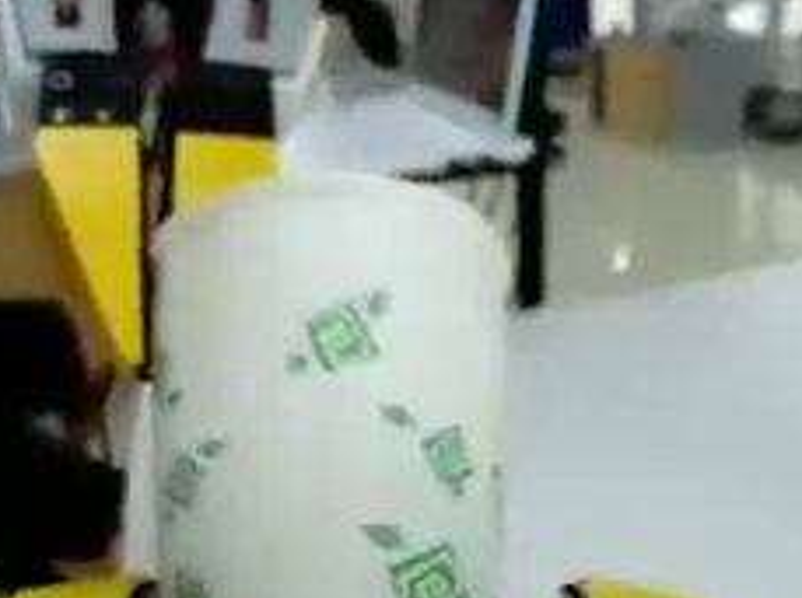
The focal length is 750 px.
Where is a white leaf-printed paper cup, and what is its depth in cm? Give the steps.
Position in the image: (330, 309)
Opposite edges: (155, 454), (499, 454)
Apparent size = 499 - 155 = 344 px
Physical size ~ 5.3 cm
Depth = focal length * physical size / apparent size = 750 * 5.3 / 344 = 11.6 cm
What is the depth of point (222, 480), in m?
0.10
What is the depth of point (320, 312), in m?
0.11
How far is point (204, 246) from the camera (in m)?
0.12
